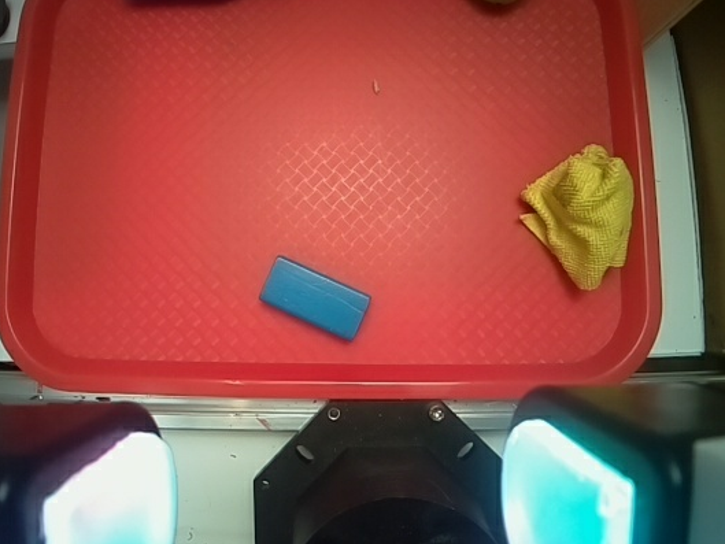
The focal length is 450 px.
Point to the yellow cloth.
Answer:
(580, 214)

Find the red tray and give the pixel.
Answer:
(317, 359)

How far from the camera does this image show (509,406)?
312mm

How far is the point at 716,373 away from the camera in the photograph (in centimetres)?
33.0

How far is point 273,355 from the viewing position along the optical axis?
1.012 feet

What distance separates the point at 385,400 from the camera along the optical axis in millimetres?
286
